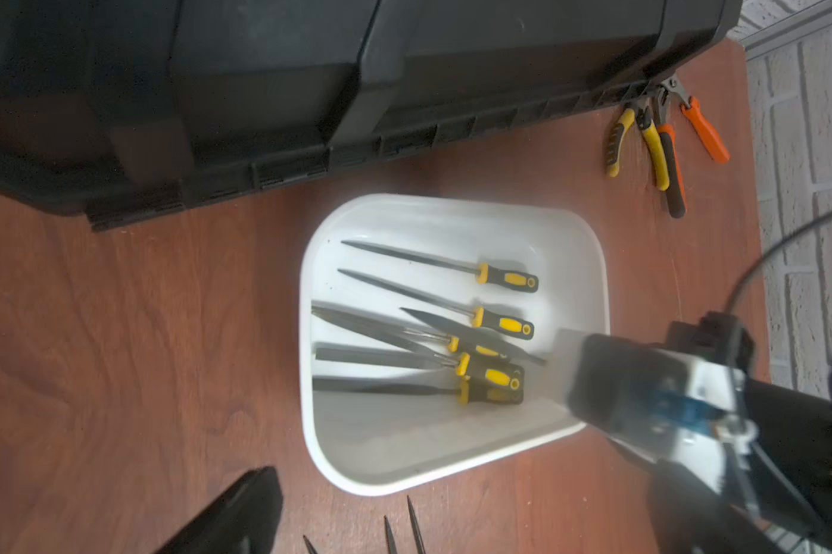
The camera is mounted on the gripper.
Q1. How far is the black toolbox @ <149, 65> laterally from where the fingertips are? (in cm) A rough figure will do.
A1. 8 cm to the left.

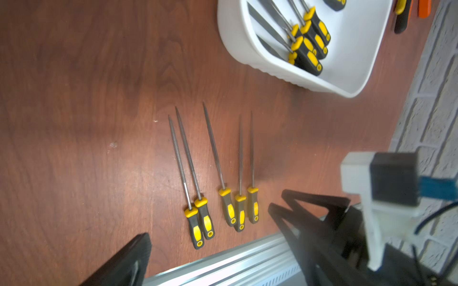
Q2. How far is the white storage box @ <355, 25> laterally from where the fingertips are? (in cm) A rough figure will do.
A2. 21 cm to the right.

